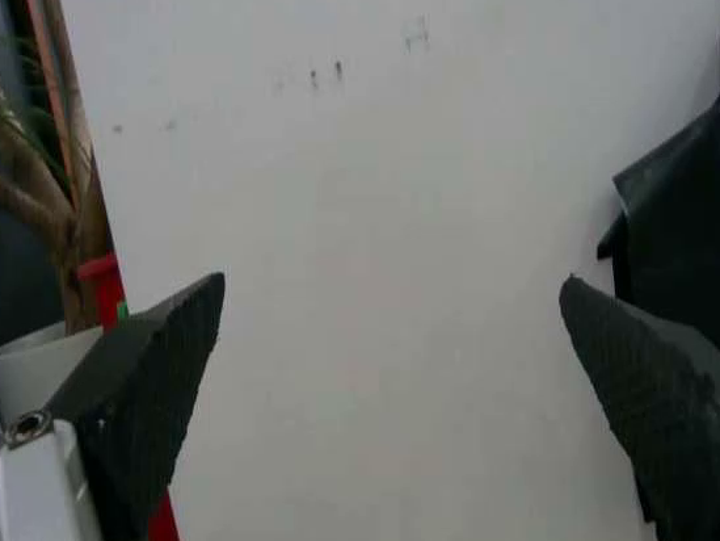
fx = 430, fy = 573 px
Q1. Along the viewing direction, how far away is the point at (584, 89)? A rough figure will do. Answer in a sentence.
A1. From the viewpoint of this photo, the point at (584, 89) is 48 cm away.

Q2. Which sits in front relative to the camera, the point at (686, 20) or the point at (97, 87)? Answer in a sentence.
A2. Comparing the point at (686, 20) and the point at (97, 87), the smaller distance from the camera belongs to the point at (686, 20).

Q3. How far is the point at (661, 50) from me, looking through this camera? A rough figure will do. Answer in a sentence.
A3. The range from the camera to the point at (661, 50) is 46 cm.

Q4. How far is it from the point at (661, 50) over to the wall at (398, 405)? A rough figure will do. Answer in a sentence.
A4. The distance of the point at (661, 50) from the wall at (398, 405) is about 42 cm.

Q5. Depth reading at the wall at (398, 405)? A rough figure will do. Answer in a sentence.
A5. Looking through the camera, the wall at (398, 405) is about 54 cm away.

Q6. distance from camera to the point at (425, 133)? A rough figure will do. Answer in a sentence.
A6. The z-distance from the camera to the point at (425, 133) is 50 cm.

